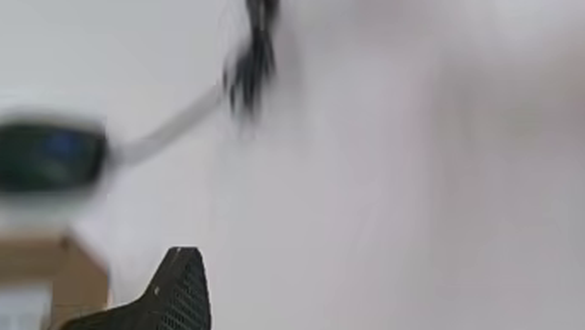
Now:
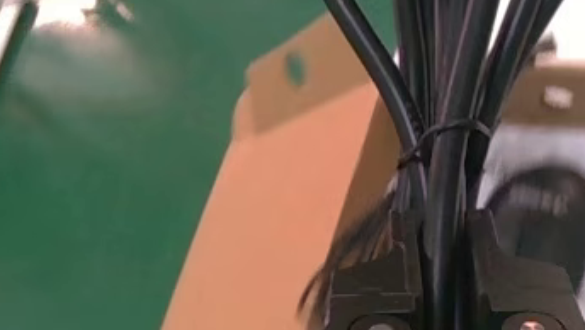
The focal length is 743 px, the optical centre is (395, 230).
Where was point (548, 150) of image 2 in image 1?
out of view
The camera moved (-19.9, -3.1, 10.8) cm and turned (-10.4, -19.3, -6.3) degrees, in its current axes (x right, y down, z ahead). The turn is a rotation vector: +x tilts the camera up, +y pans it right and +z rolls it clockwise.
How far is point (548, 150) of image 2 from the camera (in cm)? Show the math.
In image 1: out of view, so can't triangulate
Depth by eye ≈ 42.2 cm
